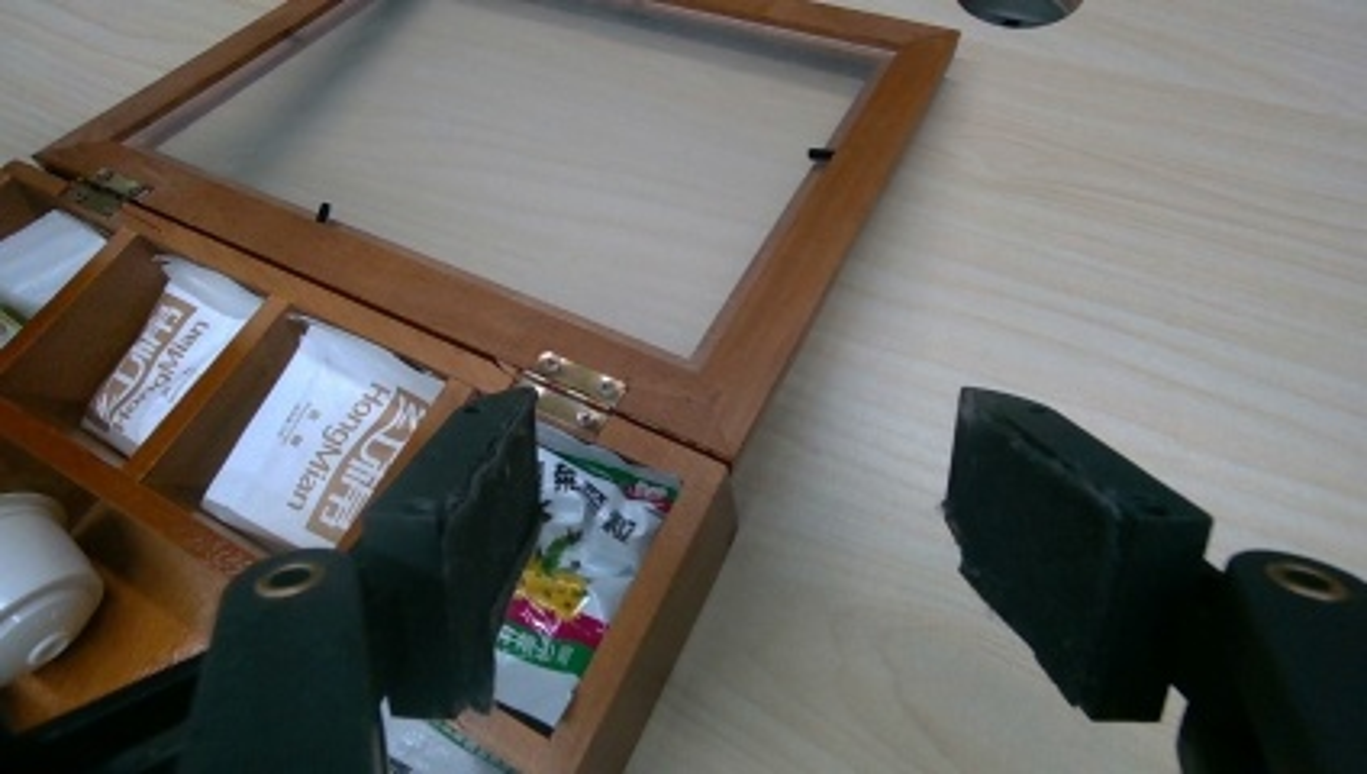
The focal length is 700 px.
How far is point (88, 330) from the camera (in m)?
0.200
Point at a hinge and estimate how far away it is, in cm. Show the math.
Position in the image: (581, 395)
Edge pixels: (555, 420), (583, 365)
Apparent size = sqrt((583 - 555)**2 + (420 - 365)**2) = 62 px
Real size ~ 1.5 cm
Depth = focal length * real size / apparent size = 700 * 1.5 / 62 = 16.9 cm
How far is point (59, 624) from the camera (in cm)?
18.3
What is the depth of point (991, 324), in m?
0.215
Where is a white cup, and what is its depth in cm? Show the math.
Position in the image: (49, 582)
Edge pixels: (51, 501), (51, 659)
Apparent size = 659 - 501 = 158 px
Real size ~ 4.3 cm
Depth = focal length * real size / apparent size = 700 * 4.3 / 158 = 19.1 cm
